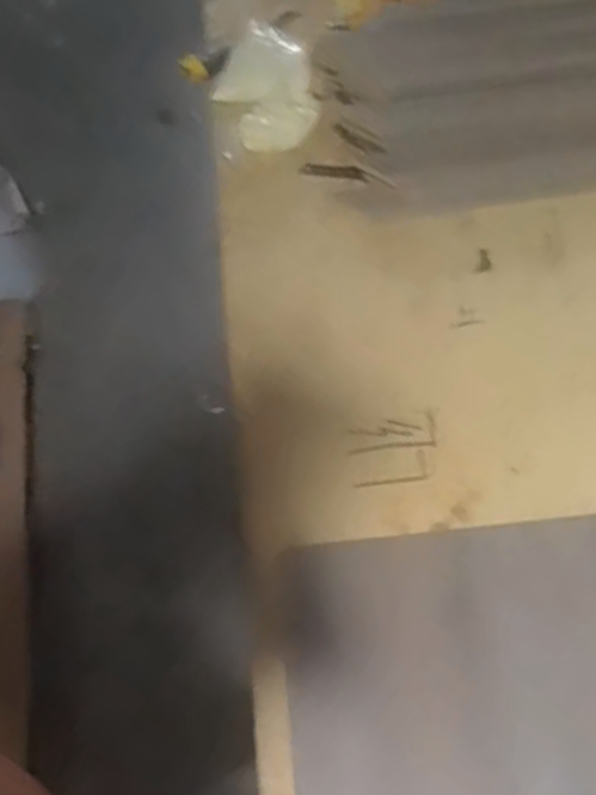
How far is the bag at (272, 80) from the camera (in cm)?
85.2
